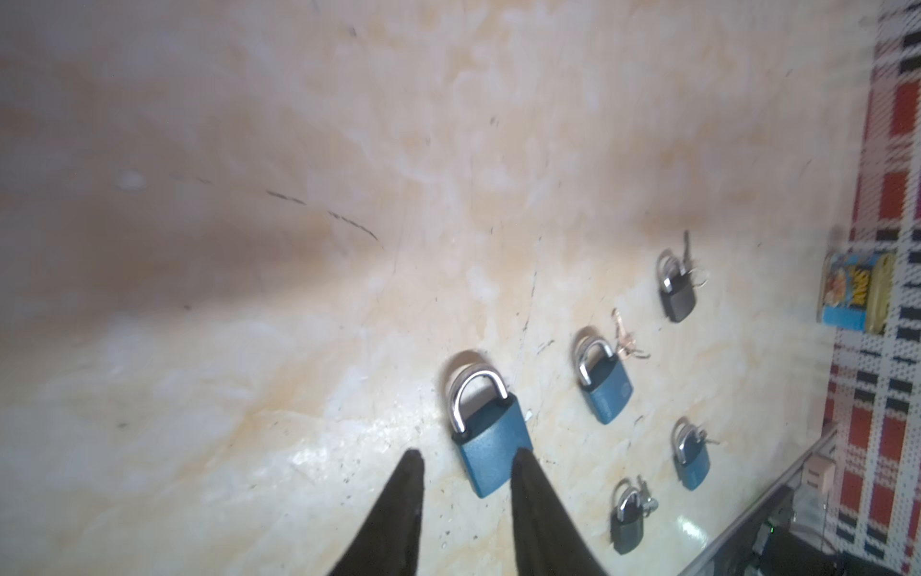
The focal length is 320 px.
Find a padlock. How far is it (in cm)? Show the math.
Pixel: (490, 437)
Opposite edges: (453, 441), (521, 413)
Size in pixels = √((521 - 453)² + (441 - 413)²) = 74 px
Physical size ≈ 4.3 cm
Distance = focal length × physical size / size in pixels = 320 × 4.3 / 74 = 18.6 cm
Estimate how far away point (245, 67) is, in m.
0.125
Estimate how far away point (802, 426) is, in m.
0.487
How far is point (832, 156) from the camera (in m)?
0.420
